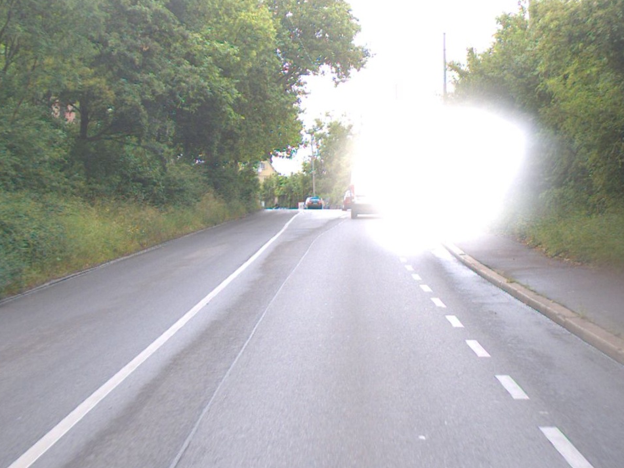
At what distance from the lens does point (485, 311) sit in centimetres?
1320

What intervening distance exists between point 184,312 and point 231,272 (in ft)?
20.1

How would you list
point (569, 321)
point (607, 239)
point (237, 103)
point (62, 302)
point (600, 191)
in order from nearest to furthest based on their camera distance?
point (569, 321) < point (62, 302) < point (607, 239) < point (600, 191) < point (237, 103)

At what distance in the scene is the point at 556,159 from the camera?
2649 cm

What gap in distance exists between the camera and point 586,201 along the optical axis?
23.9m

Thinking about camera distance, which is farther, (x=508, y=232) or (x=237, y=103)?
(x=237, y=103)

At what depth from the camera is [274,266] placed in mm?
20621

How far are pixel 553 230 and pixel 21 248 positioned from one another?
1037cm

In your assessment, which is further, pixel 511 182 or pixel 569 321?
pixel 511 182

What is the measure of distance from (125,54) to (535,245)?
12.8 metres

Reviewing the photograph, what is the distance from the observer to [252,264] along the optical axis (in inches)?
823

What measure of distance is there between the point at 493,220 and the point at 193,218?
14131 mm

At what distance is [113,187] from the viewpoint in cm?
3327

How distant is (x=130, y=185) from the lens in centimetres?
3668

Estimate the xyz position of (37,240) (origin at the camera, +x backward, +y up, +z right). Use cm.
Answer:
(-1916, -10, -486)

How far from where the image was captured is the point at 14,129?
20.8 m

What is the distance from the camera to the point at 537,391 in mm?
8046

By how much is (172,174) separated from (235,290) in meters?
22.8

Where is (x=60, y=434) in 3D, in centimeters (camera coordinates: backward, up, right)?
(-691, -121, -159)

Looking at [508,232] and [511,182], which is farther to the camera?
[511,182]

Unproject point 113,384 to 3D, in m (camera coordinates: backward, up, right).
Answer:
(-8.61, -1.14, -1.58)

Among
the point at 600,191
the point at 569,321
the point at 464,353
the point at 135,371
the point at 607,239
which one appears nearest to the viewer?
the point at 135,371

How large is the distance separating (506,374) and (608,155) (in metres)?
11.4
